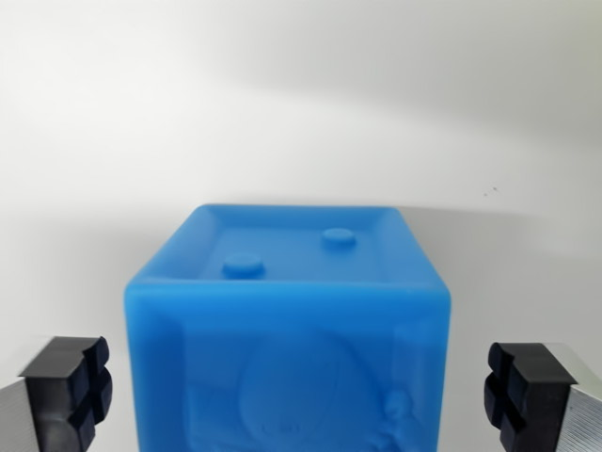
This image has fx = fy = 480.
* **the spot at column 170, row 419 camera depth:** 3.4in
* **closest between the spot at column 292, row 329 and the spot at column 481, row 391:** the spot at column 292, row 329
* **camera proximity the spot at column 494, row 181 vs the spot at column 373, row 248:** the spot at column 373, row 248
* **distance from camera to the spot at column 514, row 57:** 4.6in
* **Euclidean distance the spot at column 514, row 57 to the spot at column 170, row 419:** 4.3in
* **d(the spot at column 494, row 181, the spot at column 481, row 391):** 2.5in
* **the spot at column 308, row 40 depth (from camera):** 4.5in
